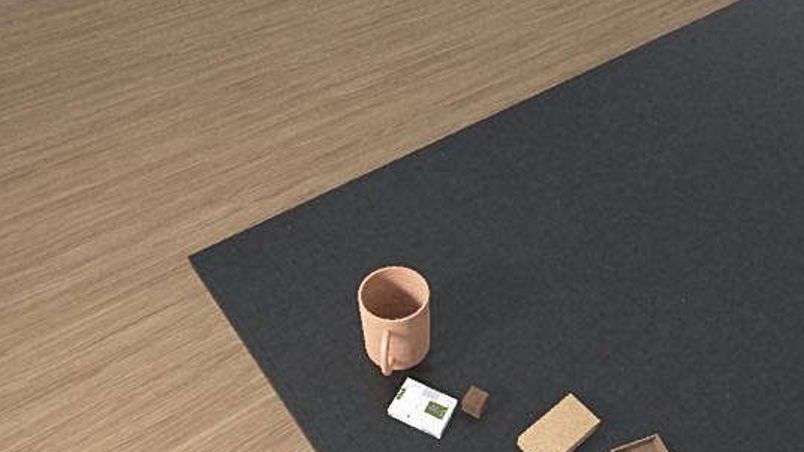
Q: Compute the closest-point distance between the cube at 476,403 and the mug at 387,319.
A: Approximately 9 cm.
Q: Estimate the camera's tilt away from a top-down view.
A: Approximately 45 deg.
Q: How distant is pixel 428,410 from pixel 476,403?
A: Approximately 6 cm.
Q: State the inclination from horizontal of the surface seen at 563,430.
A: Approximately 0 deg.
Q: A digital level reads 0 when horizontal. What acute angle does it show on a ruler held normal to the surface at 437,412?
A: Approximately 90 deg.
